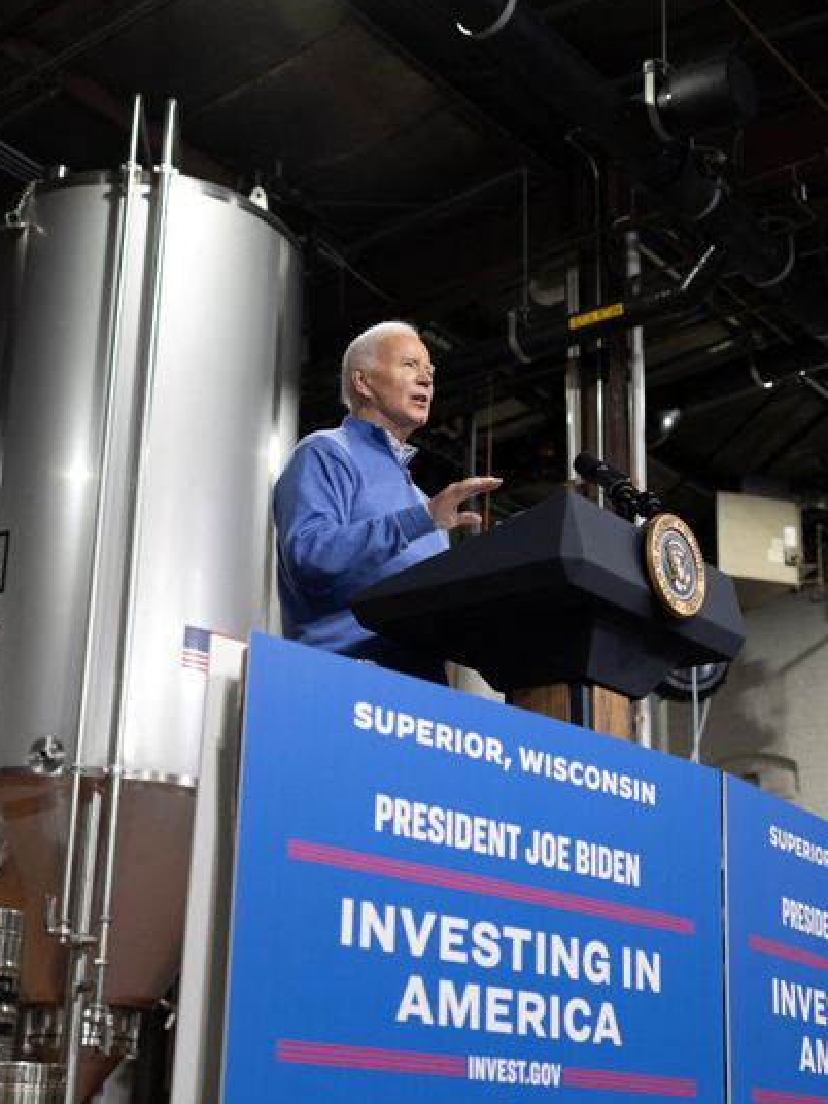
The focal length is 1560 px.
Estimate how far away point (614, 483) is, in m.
2.68
